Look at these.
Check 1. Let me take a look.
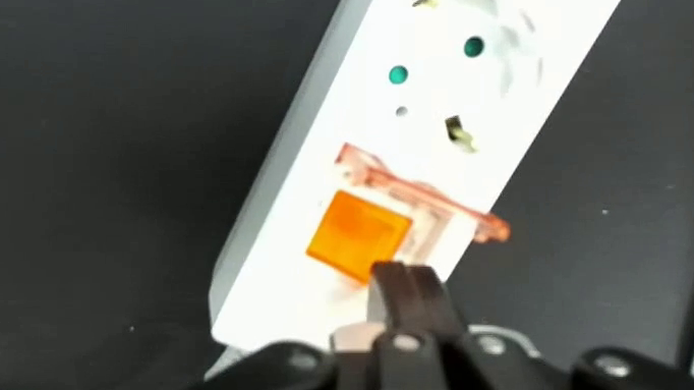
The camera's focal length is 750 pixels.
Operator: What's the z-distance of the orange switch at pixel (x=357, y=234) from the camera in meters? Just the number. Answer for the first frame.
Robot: 0.184
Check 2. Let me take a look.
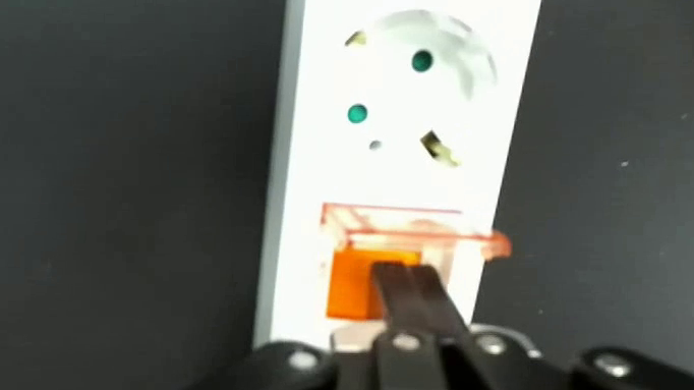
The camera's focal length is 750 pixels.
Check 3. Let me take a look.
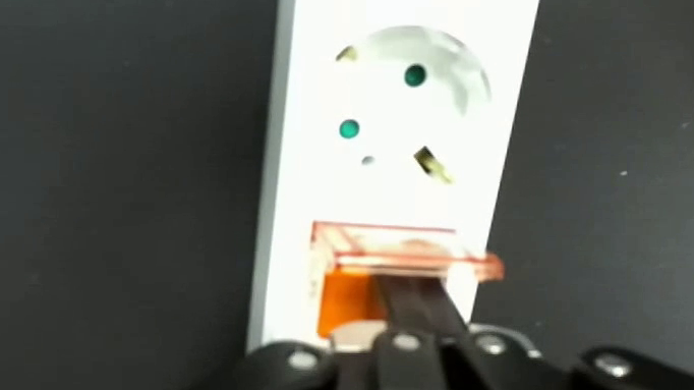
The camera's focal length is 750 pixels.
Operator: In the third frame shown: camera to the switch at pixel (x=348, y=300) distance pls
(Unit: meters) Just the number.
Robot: 0.167
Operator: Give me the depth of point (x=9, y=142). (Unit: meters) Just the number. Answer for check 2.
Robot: 0.187
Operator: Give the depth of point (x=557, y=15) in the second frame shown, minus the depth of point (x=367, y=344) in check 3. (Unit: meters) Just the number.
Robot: 0.058
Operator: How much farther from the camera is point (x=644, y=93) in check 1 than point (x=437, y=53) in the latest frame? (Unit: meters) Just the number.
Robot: 0.054
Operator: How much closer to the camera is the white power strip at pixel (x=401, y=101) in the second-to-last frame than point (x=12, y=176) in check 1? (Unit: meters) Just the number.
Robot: 0.027
